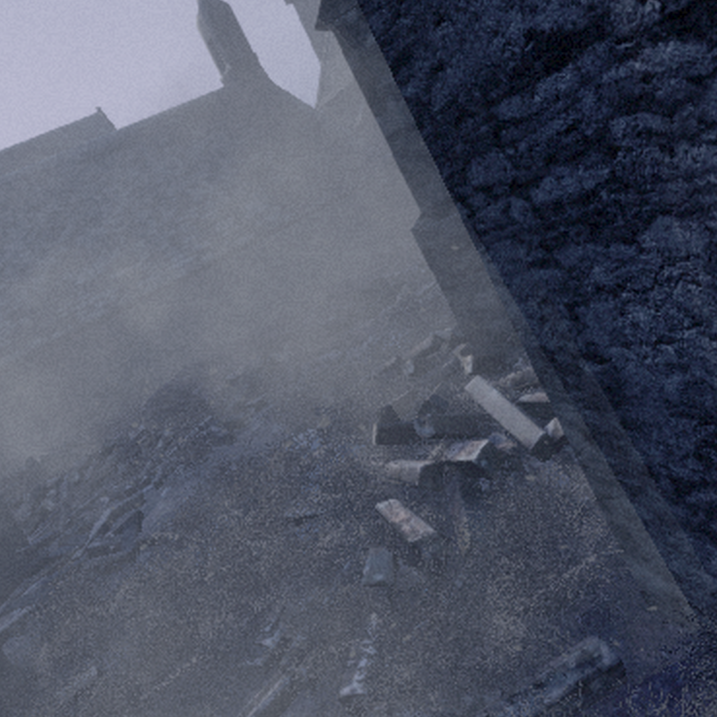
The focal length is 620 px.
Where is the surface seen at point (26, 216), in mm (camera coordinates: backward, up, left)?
(-20886, 5006, 11593)

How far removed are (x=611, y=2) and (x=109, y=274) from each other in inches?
752

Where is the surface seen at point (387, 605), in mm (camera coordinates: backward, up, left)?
(-4925, -1789, -207)

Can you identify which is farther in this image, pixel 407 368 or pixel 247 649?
pixel 407 368

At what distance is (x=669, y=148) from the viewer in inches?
83.9

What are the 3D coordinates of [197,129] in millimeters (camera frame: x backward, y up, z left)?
(-23484, 9151, 6419)

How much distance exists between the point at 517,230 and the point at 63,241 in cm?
2019

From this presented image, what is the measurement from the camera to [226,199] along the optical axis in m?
20.9

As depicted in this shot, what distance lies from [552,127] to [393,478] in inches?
167

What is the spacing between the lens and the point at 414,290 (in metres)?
14.9

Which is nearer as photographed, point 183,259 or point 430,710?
point 430,710

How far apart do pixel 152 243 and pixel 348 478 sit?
15424 millimetres

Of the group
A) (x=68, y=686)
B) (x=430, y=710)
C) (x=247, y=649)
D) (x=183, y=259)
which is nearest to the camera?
(x=430, y=710)

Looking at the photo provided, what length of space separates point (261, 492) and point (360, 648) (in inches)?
115

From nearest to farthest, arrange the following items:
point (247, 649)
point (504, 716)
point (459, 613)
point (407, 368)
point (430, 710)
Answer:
1. point (504, 716)
2. point (430, 710)
3. point (459, 613)
4. point (247, 649)
5. point (407, 368)

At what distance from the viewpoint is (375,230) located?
21.6 m

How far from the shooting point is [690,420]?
282cm

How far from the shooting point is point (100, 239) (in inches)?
784

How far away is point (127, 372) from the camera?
1857 cm

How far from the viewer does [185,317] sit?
754 inches

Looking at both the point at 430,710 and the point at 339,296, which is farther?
the point at 339,296

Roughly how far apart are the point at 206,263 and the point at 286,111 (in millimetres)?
8724

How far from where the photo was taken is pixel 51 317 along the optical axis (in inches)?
710
